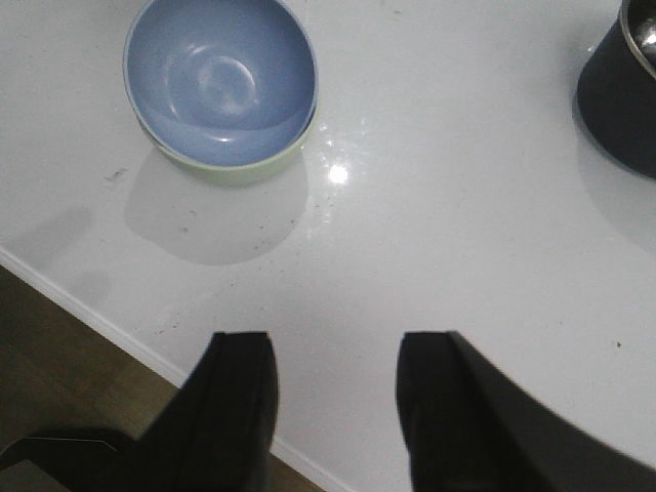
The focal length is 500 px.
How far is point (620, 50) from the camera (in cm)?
39.7
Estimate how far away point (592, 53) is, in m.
0.458
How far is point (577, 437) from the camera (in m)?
0.076
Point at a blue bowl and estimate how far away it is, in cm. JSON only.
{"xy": [219, 72], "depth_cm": 40.8}
